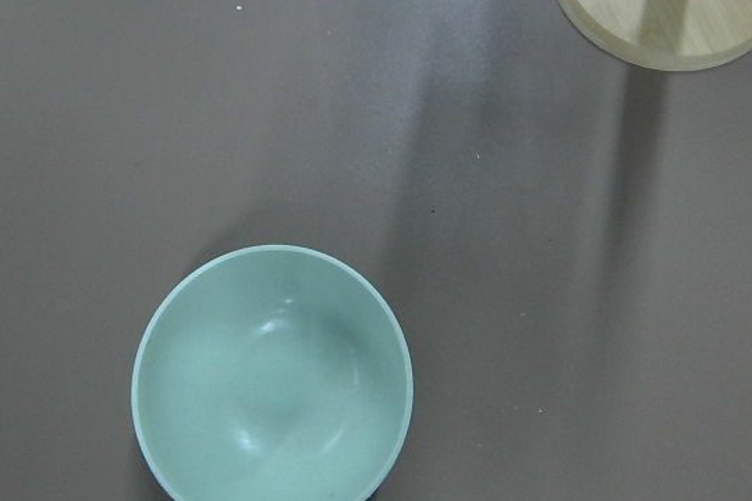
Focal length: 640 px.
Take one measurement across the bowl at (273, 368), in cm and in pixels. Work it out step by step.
Physical span ≈ 13.4 cm
Opposite edges: (132, 391), (411, 391)
Apparent span = 411 - 132 = 279 px
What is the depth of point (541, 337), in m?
0.363
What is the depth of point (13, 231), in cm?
39.0
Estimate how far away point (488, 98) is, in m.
0.400
